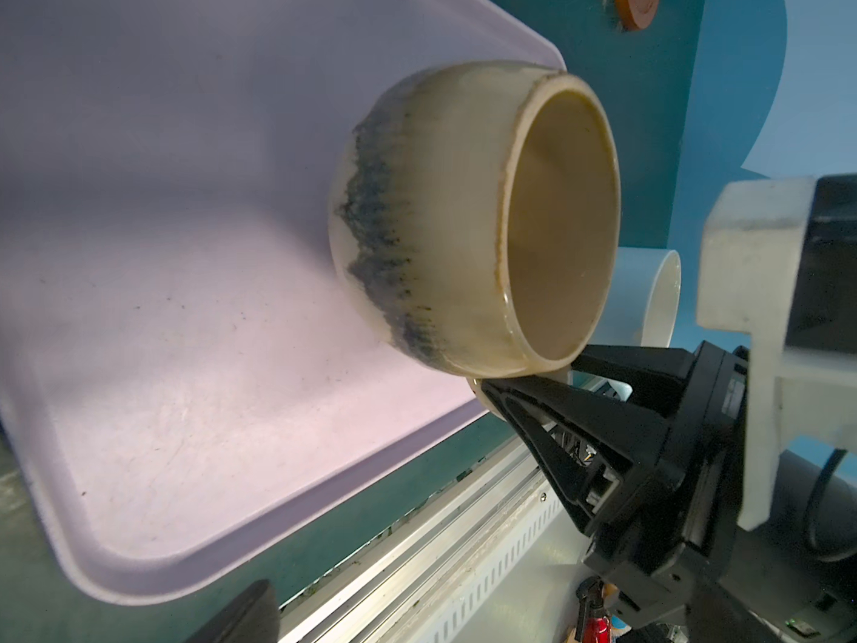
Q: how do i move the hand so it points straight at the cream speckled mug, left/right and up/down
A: Left: 0 millimeters; up: 71 millimeters.
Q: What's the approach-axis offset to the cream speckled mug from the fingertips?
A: 49 millimeters.
